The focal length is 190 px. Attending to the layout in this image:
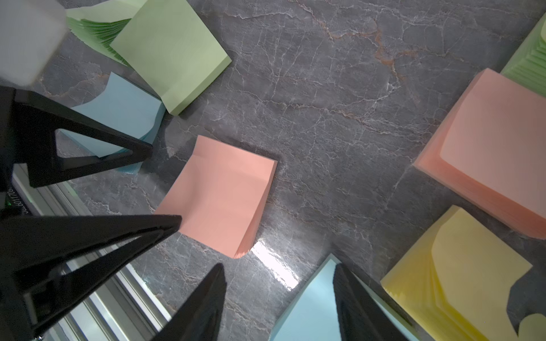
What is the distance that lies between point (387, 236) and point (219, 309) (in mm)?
128

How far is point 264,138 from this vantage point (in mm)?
177

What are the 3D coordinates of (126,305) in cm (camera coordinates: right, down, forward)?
(-15.6, 13.5, 19.8)

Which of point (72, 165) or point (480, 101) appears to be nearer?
point (480, 101)

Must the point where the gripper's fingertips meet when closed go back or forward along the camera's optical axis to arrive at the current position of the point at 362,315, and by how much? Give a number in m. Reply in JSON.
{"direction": "back", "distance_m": 0.027}

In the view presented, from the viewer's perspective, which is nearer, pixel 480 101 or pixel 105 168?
pixel 480 101

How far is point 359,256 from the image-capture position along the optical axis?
0.15 meters

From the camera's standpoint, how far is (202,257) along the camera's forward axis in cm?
18.2

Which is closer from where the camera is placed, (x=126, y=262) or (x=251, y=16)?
(x=126, y=262)

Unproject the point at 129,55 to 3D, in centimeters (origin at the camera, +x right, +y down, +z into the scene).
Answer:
(-13.9, -9.6, 18.0)

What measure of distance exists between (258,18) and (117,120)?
0.573 ft

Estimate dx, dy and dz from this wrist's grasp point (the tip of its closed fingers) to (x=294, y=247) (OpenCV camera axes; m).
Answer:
(0.014, 0.015, 0.070)

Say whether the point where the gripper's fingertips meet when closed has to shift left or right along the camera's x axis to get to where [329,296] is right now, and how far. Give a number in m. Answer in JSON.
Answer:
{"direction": "right", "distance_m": 0.039}

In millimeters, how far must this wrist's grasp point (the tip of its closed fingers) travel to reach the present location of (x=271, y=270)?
81

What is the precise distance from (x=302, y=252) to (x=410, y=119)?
133 millimetres

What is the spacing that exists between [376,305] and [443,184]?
11.8 cm

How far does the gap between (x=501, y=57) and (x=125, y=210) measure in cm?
35.5

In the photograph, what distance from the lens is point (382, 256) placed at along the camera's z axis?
0.15m

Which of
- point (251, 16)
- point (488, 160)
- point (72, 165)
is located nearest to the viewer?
point (488, 160)

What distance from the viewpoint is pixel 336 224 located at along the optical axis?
0.522 ft

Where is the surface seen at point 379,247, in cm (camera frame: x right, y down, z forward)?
(8.0, 6.0, 15.1)

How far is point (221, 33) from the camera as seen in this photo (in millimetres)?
195

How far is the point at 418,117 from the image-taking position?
0.495ft

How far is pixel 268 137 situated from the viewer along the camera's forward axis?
0.18 metres

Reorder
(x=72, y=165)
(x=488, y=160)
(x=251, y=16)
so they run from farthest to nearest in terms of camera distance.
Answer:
(x=251, y=16) → (x=72, y=165) → (x=488, y=160)

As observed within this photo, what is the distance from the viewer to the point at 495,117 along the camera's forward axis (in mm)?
130

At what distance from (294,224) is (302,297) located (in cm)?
5.2
